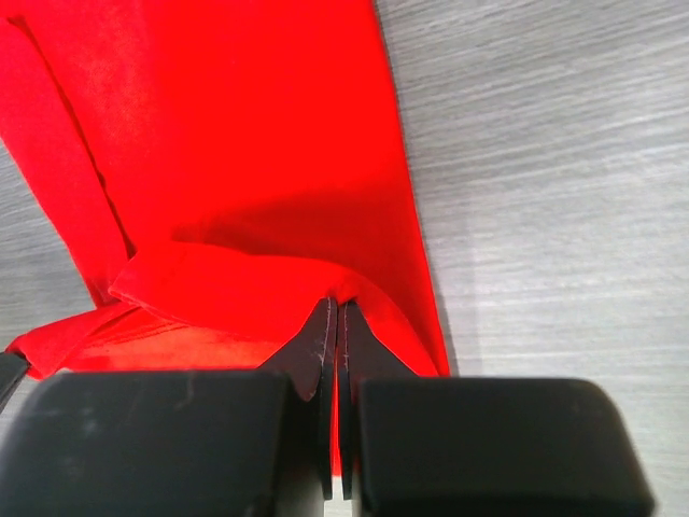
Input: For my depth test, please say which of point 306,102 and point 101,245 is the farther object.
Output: Between point 306,102 and point 101,245, the one lying at greater depth is point 101,245.
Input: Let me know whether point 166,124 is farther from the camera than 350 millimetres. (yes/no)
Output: No
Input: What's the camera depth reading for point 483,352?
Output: In this image, the depth of point 483,352 is roughly 221 millimetres.
